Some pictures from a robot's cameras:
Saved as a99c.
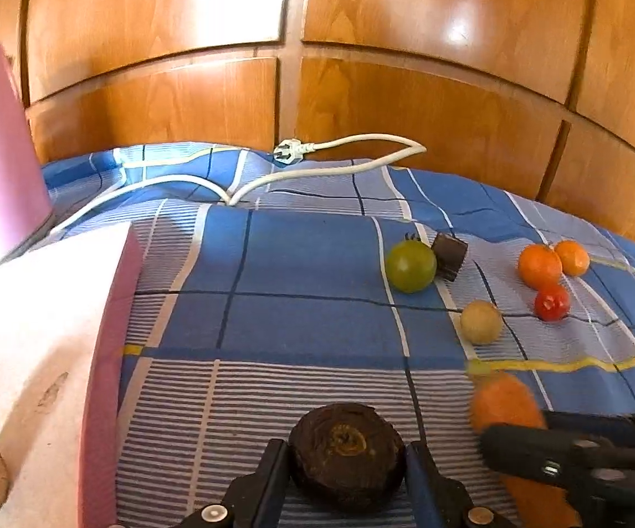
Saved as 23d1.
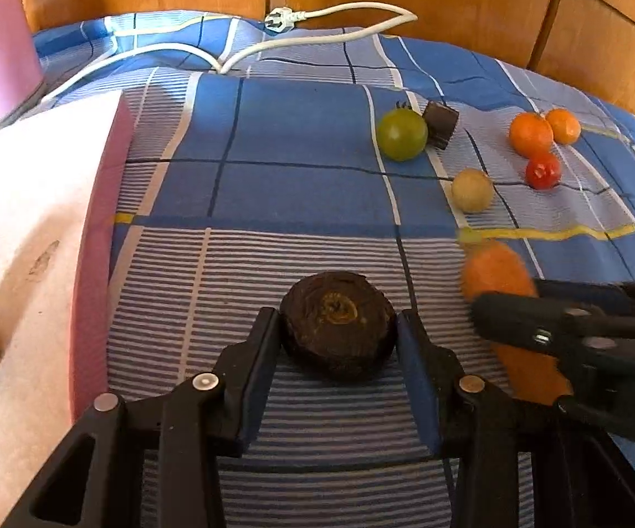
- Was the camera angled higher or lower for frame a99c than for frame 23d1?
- Higher.
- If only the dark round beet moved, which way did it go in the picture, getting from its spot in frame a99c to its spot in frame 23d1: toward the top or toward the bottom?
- Toward the top.
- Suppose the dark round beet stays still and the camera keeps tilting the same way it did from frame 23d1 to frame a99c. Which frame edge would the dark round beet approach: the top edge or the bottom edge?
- The bottom edge.
